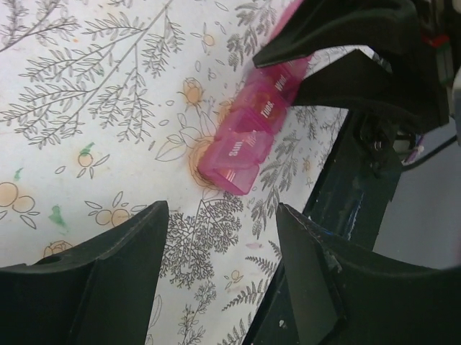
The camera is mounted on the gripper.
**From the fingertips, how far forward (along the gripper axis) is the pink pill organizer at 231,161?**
0.054 metres

